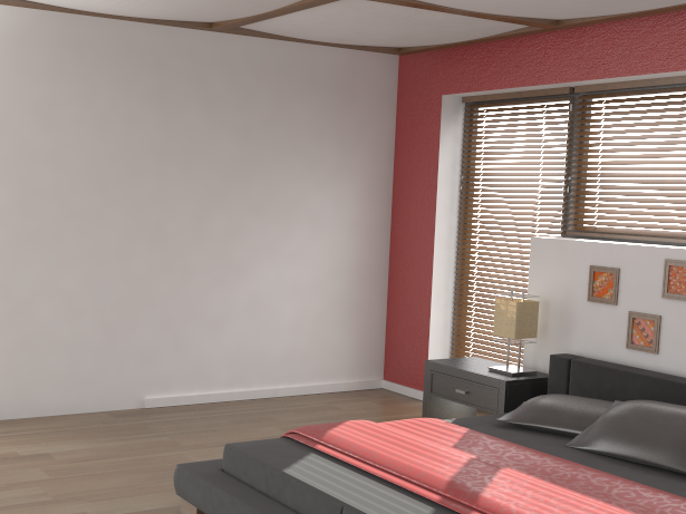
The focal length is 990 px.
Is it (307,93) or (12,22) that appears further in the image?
(307,93)

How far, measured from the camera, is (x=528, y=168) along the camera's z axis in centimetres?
638

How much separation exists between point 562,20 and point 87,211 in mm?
2943

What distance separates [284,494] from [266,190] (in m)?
3.13

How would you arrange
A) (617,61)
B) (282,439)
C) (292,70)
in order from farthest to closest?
(292,70)
(617,61)
(282,439)

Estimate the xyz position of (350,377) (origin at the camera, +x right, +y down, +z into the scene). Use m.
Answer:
(0.06, 0.87, 7.15)

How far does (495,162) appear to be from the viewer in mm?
6634

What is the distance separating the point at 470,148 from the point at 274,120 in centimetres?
134

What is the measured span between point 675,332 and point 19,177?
3714 mm

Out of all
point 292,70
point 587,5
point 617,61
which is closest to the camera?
point 587,5

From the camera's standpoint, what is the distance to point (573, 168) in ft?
19.9

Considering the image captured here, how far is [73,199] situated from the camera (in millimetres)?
5886

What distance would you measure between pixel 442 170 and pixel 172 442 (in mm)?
2690

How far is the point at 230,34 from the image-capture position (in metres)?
6.41

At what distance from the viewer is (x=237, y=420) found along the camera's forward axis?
19.8 feet

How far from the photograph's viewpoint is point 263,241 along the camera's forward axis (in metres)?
6.66

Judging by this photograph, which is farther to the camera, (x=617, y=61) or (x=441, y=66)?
(x=441, y=66)

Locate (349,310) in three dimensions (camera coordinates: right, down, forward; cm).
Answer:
(5, 38, 710)

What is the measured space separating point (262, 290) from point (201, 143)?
1.08 meters

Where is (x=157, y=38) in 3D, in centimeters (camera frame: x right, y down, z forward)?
(-115, -135, 612)

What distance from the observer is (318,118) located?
6.83 metres

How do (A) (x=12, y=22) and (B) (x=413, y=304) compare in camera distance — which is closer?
(A) (x=12, y=22)

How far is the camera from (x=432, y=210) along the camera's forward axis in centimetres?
687
